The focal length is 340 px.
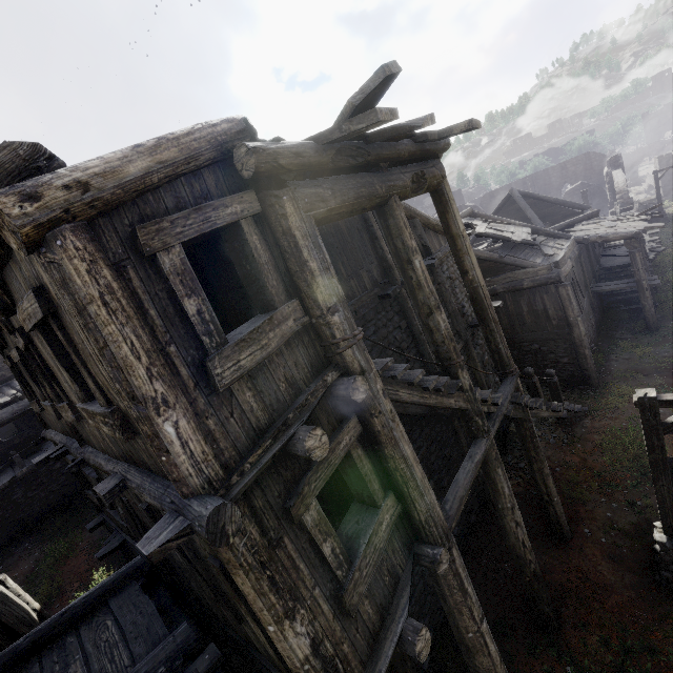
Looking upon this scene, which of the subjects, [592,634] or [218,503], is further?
[592,634]

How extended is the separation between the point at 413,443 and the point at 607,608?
538 centimetres

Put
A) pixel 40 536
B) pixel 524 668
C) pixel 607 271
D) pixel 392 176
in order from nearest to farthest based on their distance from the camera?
pixel 392 176, pixel 524 668, pixel 40 536, pixel 607 271

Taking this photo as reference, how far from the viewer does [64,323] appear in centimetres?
278

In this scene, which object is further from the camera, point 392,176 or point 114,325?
point 392,176

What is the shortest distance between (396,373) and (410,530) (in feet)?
7.33

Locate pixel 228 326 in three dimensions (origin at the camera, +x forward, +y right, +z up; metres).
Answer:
(5.45, -1.75, 0.16)

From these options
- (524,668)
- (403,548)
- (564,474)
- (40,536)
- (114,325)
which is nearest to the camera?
(114,325)

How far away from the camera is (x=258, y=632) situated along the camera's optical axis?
334cm

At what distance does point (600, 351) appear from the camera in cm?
1623

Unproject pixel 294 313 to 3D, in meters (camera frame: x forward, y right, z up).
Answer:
(3.78, -0.47, 0.25)

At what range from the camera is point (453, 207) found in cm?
701

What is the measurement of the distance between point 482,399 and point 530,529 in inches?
234

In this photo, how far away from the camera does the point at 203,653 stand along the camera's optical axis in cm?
398

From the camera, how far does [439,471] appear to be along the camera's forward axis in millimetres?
9164

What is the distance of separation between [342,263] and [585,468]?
1048 centimetres

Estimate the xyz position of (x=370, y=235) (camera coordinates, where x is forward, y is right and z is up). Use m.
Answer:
(8.54, 0.87, 2.58)

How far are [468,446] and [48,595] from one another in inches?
581

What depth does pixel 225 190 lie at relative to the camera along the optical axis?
11.2 feet

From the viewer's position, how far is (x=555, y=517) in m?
8.88

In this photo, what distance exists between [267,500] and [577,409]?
12799 mm

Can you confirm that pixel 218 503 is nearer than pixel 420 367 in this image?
Yes

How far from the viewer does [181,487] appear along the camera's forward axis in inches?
109
